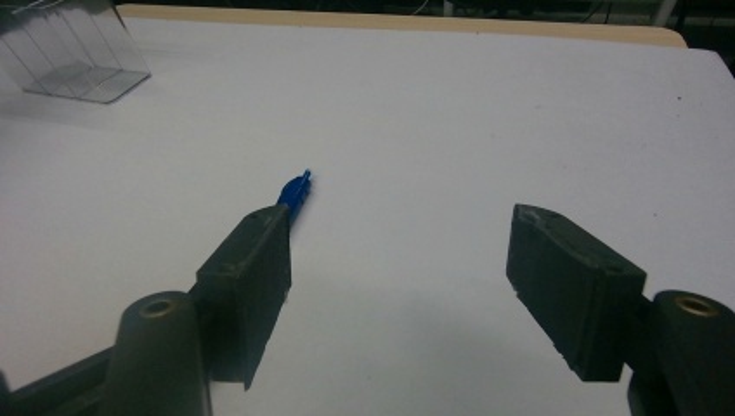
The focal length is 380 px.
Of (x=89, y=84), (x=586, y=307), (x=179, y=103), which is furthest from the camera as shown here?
(x=89, y=84)

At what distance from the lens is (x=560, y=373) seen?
0.156 m

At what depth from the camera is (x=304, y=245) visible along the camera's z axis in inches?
8.50

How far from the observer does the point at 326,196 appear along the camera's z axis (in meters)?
0.240

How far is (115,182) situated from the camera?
0.271m

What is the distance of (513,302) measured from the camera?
180 mm

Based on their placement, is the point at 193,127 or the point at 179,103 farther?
the point at 179,103

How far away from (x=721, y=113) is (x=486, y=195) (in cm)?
18.6

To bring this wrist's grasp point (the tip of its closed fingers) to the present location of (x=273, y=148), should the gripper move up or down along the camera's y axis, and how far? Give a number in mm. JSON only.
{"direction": "up", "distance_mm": 50}

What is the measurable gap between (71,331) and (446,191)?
217 mm

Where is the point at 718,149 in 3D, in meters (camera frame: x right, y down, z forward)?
(0.222, -0.036, 0.236)

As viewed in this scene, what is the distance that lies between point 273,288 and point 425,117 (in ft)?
0.760

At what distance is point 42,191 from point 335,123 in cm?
21.9

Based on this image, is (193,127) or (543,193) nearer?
(543,193)

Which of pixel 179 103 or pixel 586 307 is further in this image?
pixel 179 103

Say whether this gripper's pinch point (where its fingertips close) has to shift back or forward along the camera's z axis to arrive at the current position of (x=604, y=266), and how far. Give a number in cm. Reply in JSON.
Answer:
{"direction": "back", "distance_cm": 4.4}

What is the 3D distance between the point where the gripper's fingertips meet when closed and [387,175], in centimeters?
13.8

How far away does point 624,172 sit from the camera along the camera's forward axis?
0.231 meters

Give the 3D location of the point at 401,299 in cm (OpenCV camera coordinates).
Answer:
(1.7, 4.6, 18.7)

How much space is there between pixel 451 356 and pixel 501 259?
0.196 feet

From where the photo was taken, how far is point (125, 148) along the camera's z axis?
300 millimetres

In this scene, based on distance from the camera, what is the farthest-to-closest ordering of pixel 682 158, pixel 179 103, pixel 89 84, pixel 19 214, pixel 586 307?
pixel 89 84 > pixel 179 103 > pixel 19 214 > pixel 682 158 > pixel 586 307

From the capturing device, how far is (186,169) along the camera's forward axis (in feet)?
0.900

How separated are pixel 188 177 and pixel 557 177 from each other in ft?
0.812

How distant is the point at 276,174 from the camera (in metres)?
0.260

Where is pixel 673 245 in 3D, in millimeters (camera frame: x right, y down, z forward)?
(158, 20, 193)

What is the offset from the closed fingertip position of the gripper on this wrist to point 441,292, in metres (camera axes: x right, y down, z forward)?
(0.028, 0.036, 0.075)
